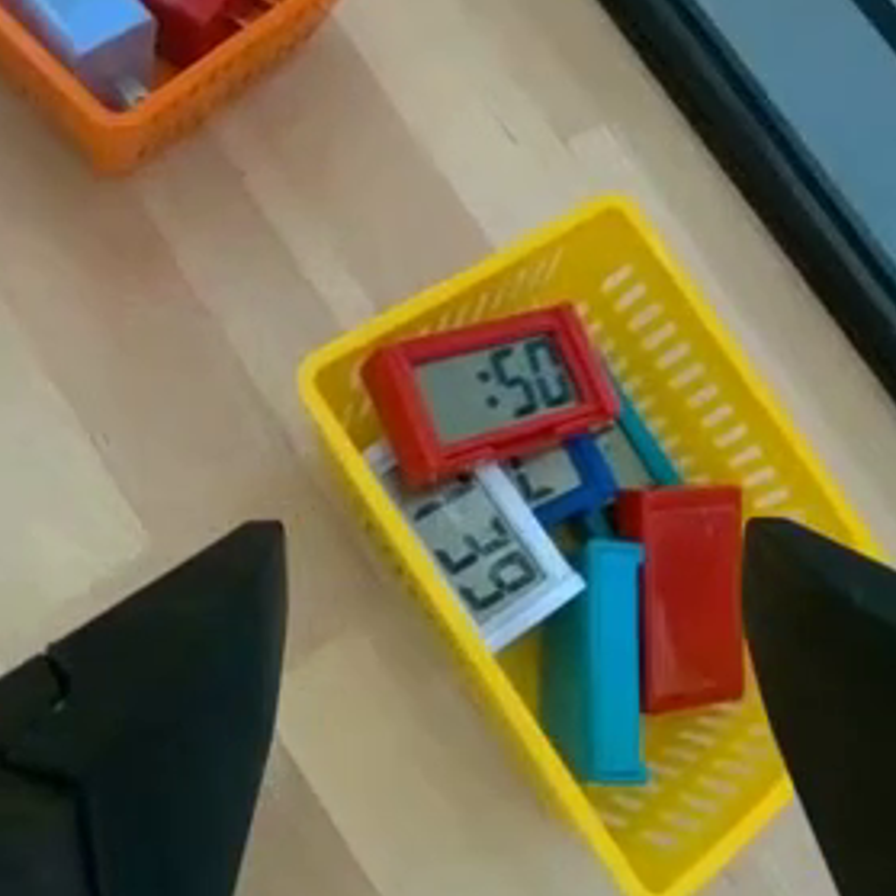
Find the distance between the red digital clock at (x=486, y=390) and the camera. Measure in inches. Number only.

10.7

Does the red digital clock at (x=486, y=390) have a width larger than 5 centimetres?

no

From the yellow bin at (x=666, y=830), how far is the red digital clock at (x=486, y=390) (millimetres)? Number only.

118

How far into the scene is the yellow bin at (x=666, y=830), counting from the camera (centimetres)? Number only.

25.8

